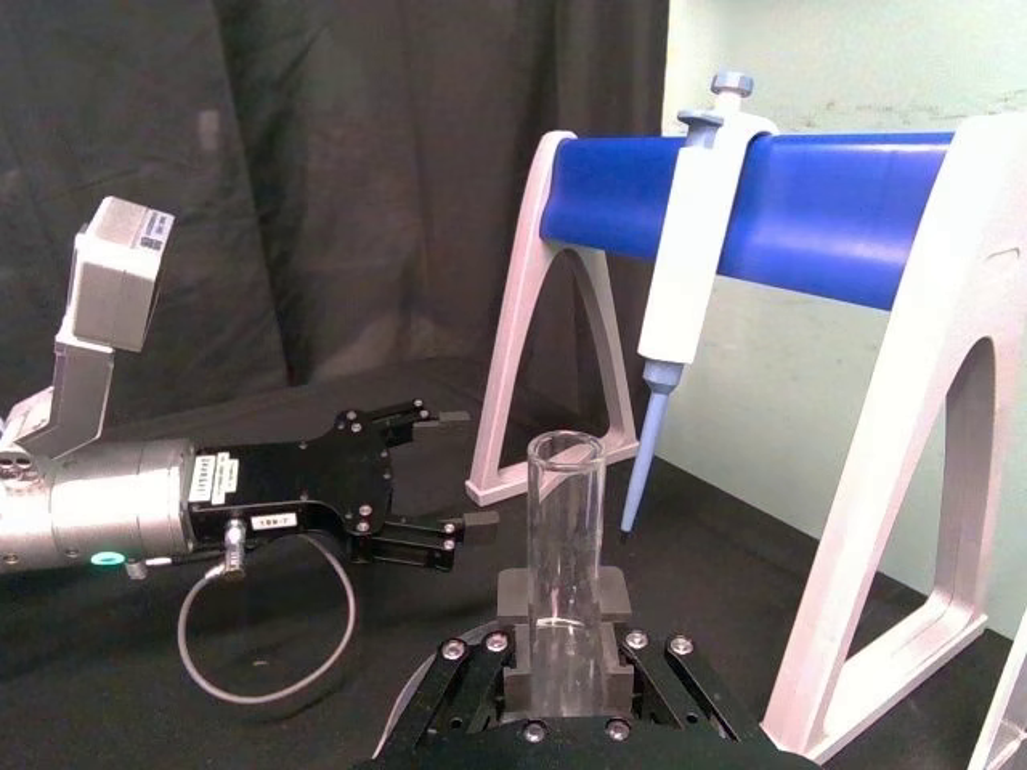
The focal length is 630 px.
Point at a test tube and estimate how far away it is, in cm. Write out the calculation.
Location: (568, 578)
Opposite edges: (530, 573), (597, 573)
Span in pixels = 597 - 530 = 67 px
Actual span: about 1.5 cm
Distance from the camera = focal length * actual span / span in pixels = 630 * 1.5 / 67 = 14.1 cm
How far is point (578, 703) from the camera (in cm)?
13.9
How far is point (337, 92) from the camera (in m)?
0.666
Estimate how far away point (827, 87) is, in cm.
64.2
